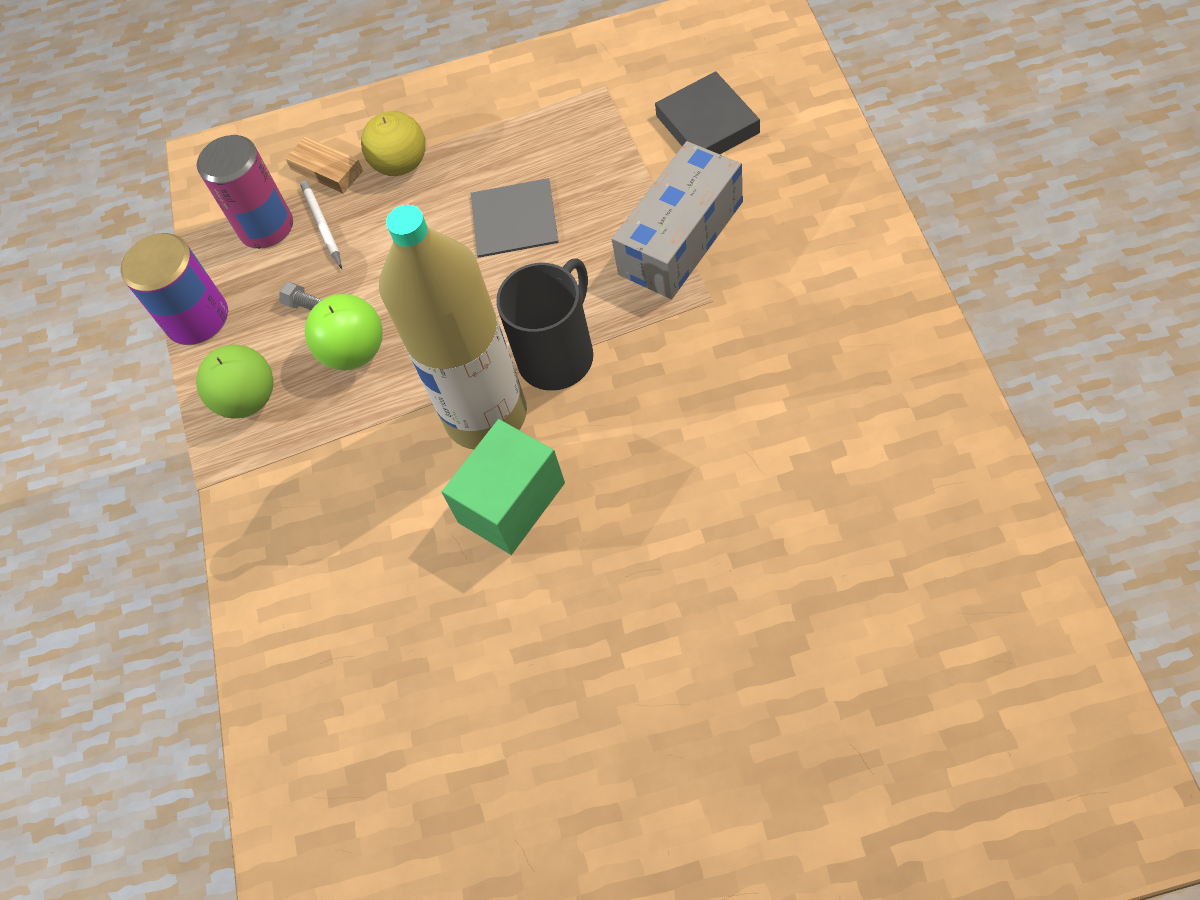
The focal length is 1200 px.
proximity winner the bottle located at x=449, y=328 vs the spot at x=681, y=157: The bottle located at x=449, y=328
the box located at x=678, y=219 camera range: 1.24 m
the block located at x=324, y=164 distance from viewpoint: 1.39 m
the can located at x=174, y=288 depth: 1.23 m
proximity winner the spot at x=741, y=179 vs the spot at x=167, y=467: The spot at x=741, y=179
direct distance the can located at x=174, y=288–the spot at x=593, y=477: 0.48 m
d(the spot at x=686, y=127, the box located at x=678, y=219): 0.17 m
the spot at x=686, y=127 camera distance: 1.35 m
